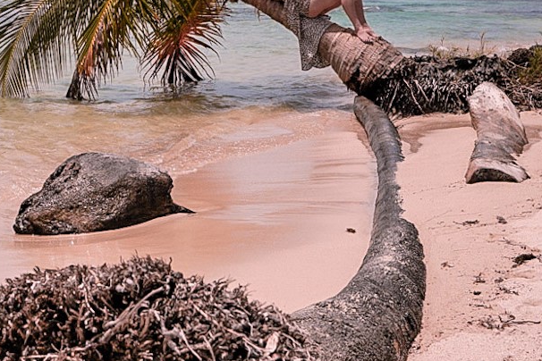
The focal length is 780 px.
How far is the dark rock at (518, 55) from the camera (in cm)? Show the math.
Opposite edges: (507, 56), (532, 56)
Actual size ≈ 33.5 cm
Size in the image = 532 - 507 = 25 px
Distance from the camera = focal length * actual size / size in the image = 780 * 33.5 / 25 = 1045.2 cm
